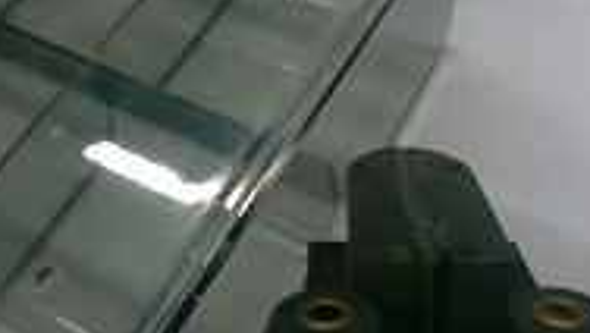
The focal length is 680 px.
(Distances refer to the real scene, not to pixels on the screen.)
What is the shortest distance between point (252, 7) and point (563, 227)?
10.2cm

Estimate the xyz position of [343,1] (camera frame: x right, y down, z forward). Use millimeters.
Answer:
(14, -45, 187)

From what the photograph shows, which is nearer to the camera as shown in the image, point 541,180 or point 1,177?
point 541,180

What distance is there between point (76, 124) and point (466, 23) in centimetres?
10.4

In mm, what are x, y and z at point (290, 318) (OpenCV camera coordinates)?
(0, 15, 69)

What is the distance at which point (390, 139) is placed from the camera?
6.46 inches

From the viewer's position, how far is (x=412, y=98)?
166 mm

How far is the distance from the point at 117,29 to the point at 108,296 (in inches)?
3.22

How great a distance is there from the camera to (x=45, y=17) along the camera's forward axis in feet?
0.665

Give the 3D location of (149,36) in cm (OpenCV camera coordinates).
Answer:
(-4.0, -3.6, 19.3)

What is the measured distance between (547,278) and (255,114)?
8.0cm

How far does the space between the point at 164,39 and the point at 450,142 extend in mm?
84

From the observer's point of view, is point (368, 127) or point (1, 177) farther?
point (1, 177)

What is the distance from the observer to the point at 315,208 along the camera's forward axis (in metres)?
0.146

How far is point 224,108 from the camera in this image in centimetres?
17.6

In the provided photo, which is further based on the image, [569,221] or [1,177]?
[1,177]

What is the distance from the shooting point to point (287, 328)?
0.068m

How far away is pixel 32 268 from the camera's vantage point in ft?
0.523

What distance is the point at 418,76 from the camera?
16.5cm

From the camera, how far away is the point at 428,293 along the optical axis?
75 mm

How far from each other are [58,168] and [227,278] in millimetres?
57
